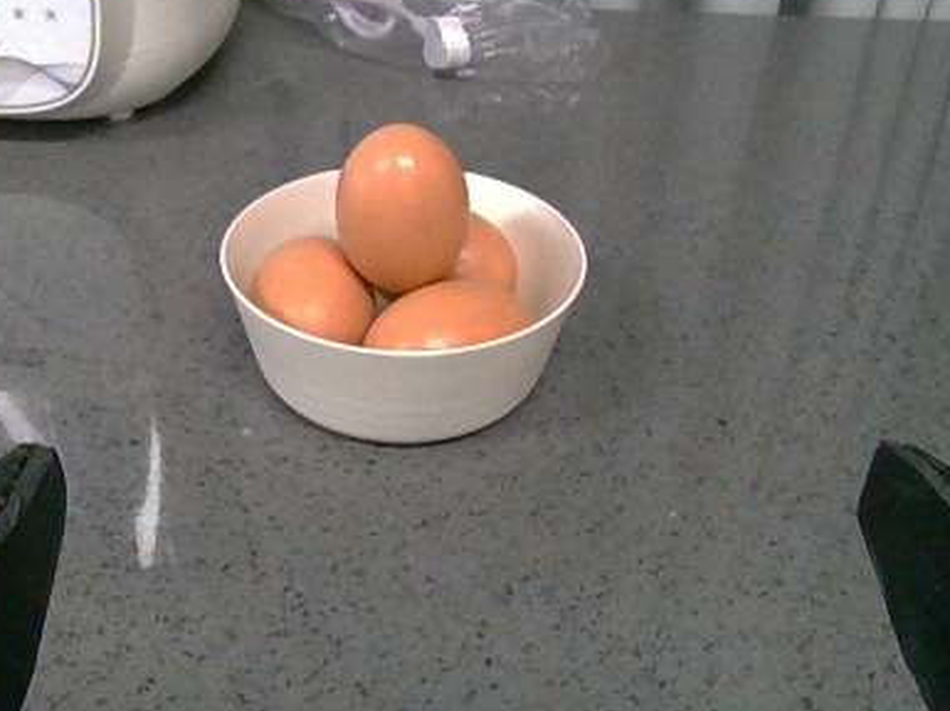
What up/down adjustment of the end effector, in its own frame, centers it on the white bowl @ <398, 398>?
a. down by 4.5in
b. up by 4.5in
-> a
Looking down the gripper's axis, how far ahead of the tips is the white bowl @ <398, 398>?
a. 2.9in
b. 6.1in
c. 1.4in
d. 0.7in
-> b
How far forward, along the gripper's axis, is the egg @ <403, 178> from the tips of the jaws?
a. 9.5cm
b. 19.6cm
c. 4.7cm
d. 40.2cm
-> b
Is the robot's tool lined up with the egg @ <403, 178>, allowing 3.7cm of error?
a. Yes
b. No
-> b
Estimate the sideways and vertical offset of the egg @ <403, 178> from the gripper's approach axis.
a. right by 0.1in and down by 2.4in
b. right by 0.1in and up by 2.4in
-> a
